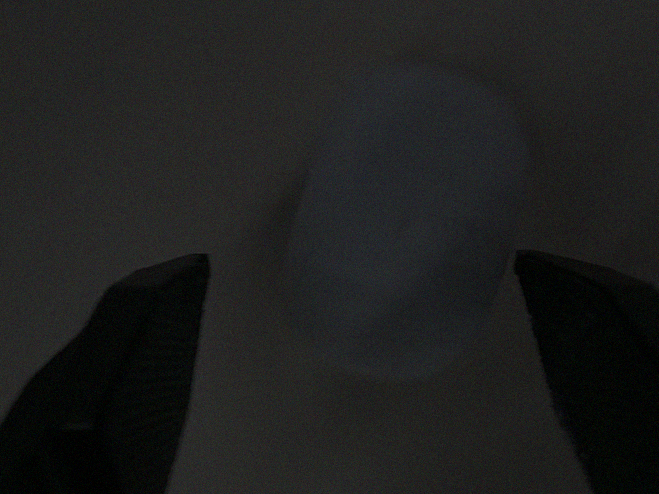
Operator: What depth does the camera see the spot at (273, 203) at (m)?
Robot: 0.106
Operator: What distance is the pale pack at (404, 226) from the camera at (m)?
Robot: 0.089
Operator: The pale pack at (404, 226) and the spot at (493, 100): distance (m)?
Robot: 0.030
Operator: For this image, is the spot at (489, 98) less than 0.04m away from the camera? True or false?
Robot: false
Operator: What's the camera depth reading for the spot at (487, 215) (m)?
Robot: 0.092
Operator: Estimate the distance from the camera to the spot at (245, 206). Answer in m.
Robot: 0.107
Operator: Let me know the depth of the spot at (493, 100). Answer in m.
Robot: 0.095
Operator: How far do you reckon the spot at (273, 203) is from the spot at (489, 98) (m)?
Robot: 0.047
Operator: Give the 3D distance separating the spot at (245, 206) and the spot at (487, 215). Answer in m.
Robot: 0.048
